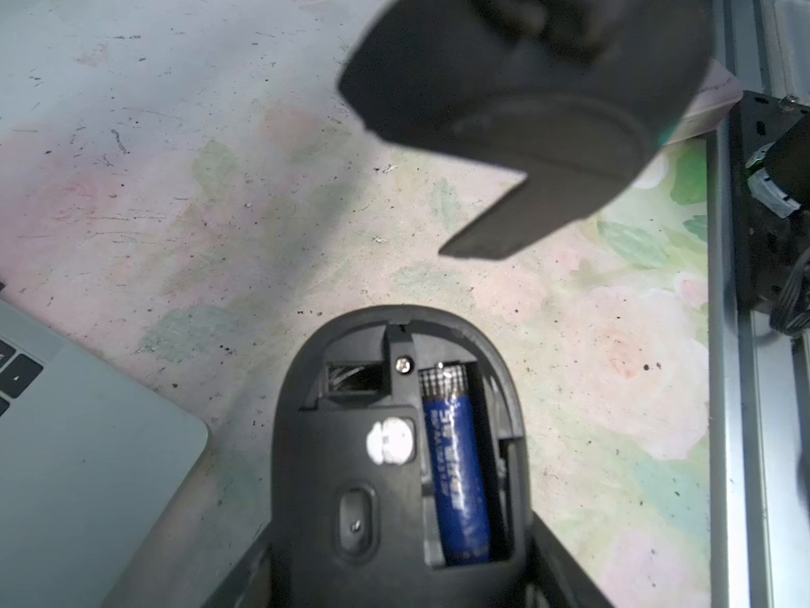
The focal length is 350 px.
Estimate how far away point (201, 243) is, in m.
0.21
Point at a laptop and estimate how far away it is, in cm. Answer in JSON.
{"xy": [53, 471], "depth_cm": 15.3}
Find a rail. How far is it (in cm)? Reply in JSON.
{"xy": [726, 388], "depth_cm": 19.0}
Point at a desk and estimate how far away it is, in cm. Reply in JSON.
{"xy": [188, 172], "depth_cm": 23.1}
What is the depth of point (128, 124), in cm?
24.6
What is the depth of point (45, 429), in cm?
16.0
